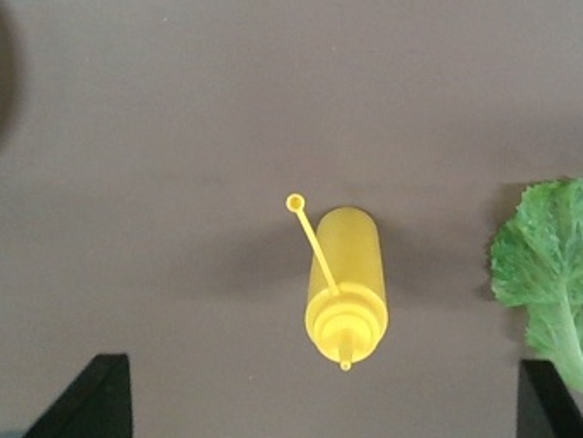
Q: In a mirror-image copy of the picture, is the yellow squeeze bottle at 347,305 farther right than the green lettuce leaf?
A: yes
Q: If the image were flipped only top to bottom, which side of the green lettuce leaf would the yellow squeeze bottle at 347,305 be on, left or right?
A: left
